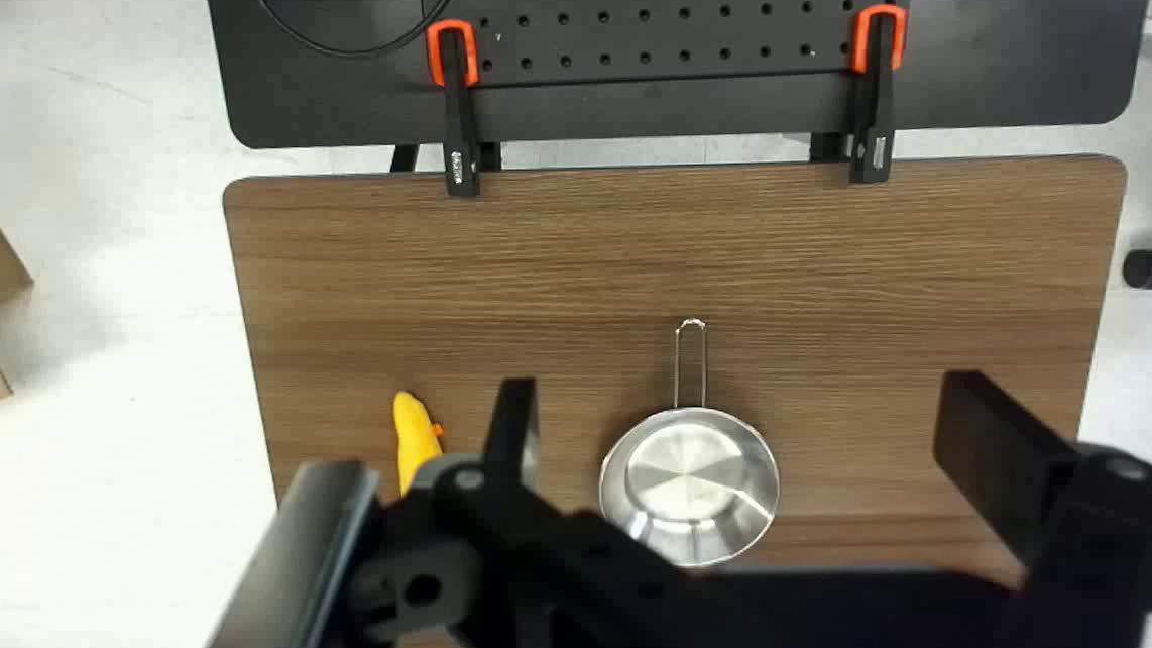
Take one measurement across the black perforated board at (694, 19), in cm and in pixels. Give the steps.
Real size ≈ 24.1 cm
Endpoints: (463, 19), (852, 19)
Apparent size = 852 − 463 = 389 px
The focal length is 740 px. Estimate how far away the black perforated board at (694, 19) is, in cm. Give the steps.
Depth = focal length × real size / apparent size = 740 × 24.1 / 389 = 45.8 cm
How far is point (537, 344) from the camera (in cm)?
54.9
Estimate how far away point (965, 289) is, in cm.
52.7
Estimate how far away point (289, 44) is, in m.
0.48
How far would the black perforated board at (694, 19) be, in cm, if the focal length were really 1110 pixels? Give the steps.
Depth = focal length × real size / apparent size = 1110 × 24.1 / 389 = 68.8 cm
